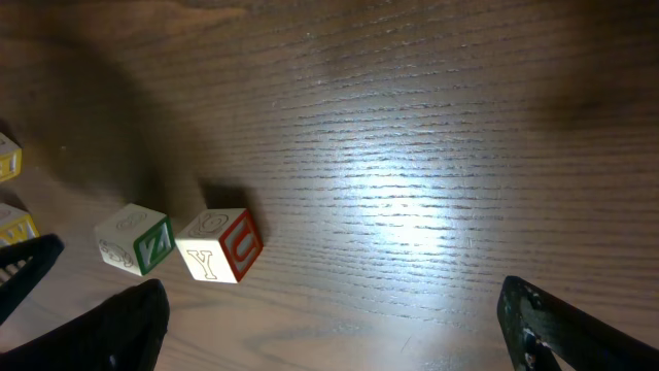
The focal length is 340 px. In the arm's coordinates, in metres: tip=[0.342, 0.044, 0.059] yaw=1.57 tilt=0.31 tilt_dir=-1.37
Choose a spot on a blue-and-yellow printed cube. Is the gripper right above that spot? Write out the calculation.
Blue-and-yellow printed cube: at (16, 225)
Where the gripper would land: (373, 190)
Gap right in the picture ~ -0.285 m
Gap up in the picture ~ -0.079 m
Picture right, in the arm's axes = (cos(yaw), sin(yaw)) = (cos(1.57), sin(1.57)) = (0.001, 1.000)
Picture up, in the arm's axes = (-sin(yaw), cos(yaw)) = (-1.000, 0.001)
Move = gap right * picture right + gap up * picture up = -0.285 * (0.001, 1.000) + (-0.079) * (-1.000, 0.001) = (0.079, -0.285) m
Target = tip + move = (0.342, 0.044) + (0.079, -0.285) = (0.421, -0.241) m
Distance to move = sqrt(0.079**2 + (-0.285)**2) = 0.296 m
Lined up (within 0.02 m)? 0.296 >= 0.02, so no
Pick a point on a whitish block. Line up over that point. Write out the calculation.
Whitish block: at (218, 242)
Where the gripper would land: (373, 190)
Gap right in the picture ~ -0.070 m
Gap up in the picture ~ -0.026 m
Picture right, in the arm's axes = (cos(yaw), sin(yaw)) = (cos(1.57), sin(1.57)) = (0.001, 1.000)
Picture up, in the arm's axes = (-sin(yaw), cos(yaw)) = (-1.000, 0.001)
Move = gap right * picture right + gap up * picture up = -0.070 * (0.001, 1.000) + (-0.026) * (-1.000, 0.001) = (0.026, -0.070) m
Target = tip + move = (0.342, 0.044) + (0.026, -0.070) = (0.368, -0.026) m
Distance to move = sqrt(0.026**2 + (-0.070)**2) = 0.075 m
Already lined up (within 0.02 m)? 0.075 >= 0.02, so no
